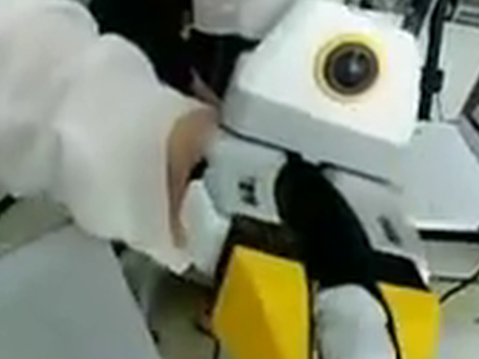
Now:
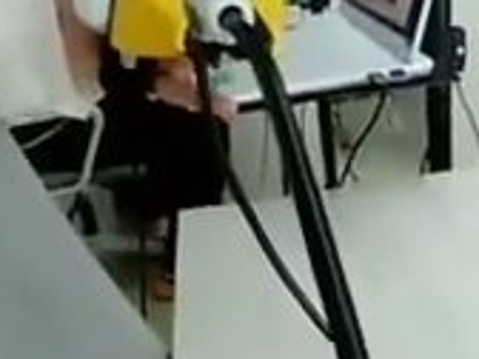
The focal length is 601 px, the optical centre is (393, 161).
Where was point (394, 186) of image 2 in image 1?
[475, 332]
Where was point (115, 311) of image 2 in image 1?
out of view
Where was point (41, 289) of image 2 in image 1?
out of view
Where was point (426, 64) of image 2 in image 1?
out of view
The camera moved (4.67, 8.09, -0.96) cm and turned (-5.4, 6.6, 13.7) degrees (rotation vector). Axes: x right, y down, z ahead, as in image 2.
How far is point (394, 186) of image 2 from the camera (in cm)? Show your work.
Match in image 1: (475, 332)
Lens distortion: too large to triangulate
Depth: about 70.8 cm
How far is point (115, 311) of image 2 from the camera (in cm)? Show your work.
Match in image 1: out of view, so can't triangulate
Depth: about 40.1 cm
